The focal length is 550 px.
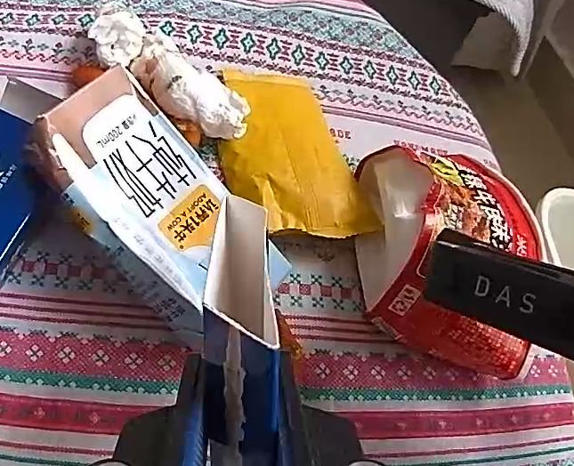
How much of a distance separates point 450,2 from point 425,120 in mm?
249

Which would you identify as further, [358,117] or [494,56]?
[494,56]

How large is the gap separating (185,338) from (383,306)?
0.094m

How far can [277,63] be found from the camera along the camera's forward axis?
358 mm

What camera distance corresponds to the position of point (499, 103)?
880 mm

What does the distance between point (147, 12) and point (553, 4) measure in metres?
0.643

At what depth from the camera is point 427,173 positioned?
0.265m

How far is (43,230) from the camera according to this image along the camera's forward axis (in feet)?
0.817

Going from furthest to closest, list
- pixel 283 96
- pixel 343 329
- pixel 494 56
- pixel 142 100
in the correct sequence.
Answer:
pixel 494 56 > pixel 283 96 > pixel 343 329 > pixel 142 100

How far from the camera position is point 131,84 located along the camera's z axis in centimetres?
22.4

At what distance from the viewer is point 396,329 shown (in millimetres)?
258

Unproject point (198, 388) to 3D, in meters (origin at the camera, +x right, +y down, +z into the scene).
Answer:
(-0.017, 0.030, 0.104)

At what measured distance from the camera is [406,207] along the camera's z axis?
0.265 meters

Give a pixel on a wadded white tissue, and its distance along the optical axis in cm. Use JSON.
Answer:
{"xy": [177, 76], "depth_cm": 27.7}

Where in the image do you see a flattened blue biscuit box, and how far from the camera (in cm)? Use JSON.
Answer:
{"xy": [246, 358], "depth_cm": 10.8}

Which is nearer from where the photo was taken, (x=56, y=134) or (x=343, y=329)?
(x=56, y=134)

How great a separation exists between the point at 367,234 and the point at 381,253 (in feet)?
0.054

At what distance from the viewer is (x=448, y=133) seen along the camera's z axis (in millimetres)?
371

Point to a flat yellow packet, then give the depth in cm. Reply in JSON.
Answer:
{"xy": [283, 164], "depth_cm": 29.1}

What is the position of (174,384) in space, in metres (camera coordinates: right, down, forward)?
(-0.049, 0.067, 0.231)

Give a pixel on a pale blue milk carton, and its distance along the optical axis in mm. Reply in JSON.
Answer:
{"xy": [140, 192], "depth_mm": 220}
